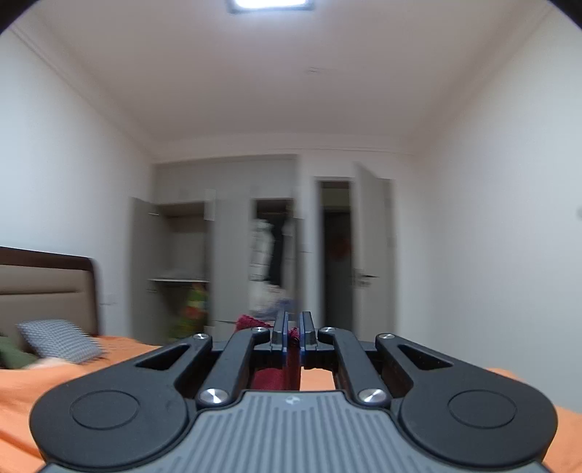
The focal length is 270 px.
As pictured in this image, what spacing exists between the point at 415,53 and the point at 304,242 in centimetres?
221.4

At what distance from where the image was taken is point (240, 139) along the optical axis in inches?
120.11

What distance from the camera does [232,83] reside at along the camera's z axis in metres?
2.080

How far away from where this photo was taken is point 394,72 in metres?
1.852

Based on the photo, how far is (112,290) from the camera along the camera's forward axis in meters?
2.219

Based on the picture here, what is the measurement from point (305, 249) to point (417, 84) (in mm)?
2078

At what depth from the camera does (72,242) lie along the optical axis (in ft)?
5.533

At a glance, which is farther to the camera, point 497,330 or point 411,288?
point 411,288

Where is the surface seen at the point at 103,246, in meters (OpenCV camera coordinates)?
(-1.785, -0.024, 2.109)

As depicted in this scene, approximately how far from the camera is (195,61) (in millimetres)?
1727

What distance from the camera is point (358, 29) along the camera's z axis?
1.423 metres

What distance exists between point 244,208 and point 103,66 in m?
2.186

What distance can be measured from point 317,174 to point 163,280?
7.249 ft

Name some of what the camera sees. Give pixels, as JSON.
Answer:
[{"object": "red cuff", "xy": [293, 332]}, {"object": "checked pillow", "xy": [58, 340]}]

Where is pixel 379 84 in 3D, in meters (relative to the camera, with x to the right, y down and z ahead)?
(0.807, -1.513, 2.047)

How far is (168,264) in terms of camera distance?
11.109 feet

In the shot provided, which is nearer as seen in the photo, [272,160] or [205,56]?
[205,56]

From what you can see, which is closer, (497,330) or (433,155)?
(497,330)
